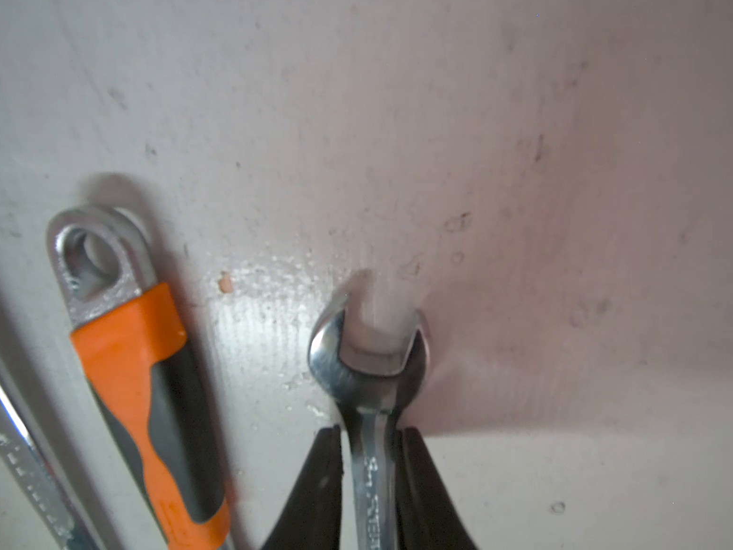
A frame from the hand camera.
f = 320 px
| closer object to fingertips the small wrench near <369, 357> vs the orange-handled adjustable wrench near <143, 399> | The small wrench |
